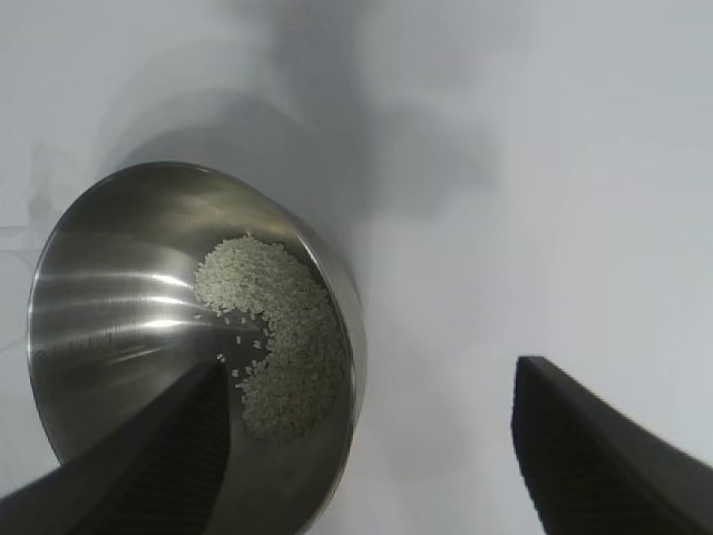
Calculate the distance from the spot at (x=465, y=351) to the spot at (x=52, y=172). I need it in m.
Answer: 0.308
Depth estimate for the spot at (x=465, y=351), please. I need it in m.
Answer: 0.319
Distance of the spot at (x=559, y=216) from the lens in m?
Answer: 0.303
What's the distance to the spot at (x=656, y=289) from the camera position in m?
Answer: 0.290
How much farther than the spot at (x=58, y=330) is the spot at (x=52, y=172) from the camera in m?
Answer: 0.103
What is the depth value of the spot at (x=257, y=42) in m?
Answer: 0.352
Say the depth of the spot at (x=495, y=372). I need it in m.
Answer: 0.315
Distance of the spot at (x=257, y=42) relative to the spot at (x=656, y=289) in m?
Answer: 0.265
